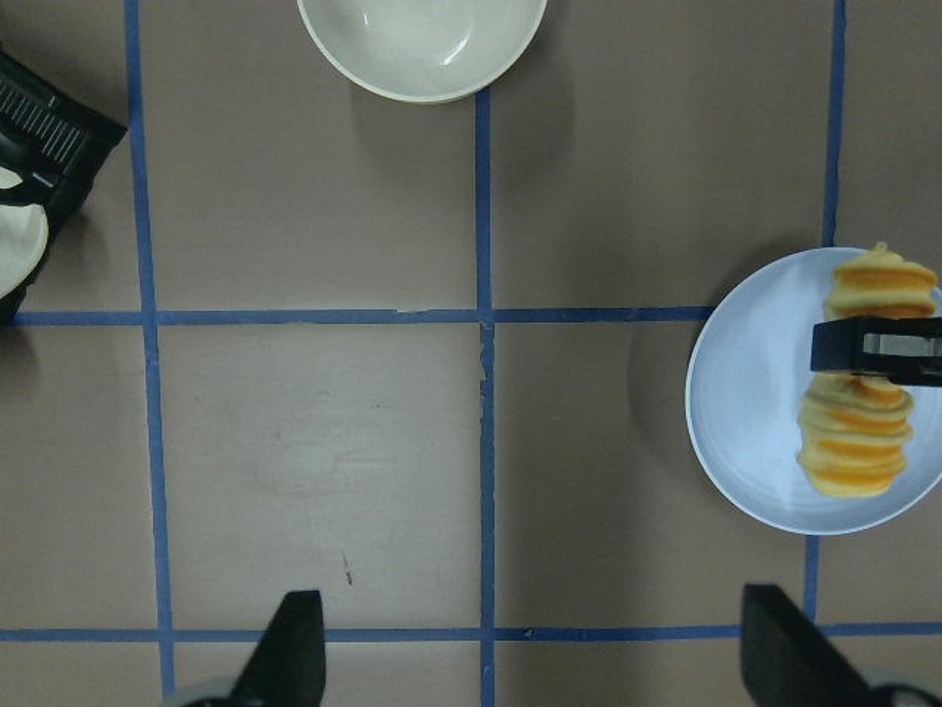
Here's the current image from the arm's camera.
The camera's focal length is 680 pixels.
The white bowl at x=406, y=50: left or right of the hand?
left
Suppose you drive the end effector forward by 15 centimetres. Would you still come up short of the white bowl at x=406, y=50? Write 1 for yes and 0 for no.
1
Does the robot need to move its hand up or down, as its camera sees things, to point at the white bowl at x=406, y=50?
up
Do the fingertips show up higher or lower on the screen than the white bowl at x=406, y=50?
lower
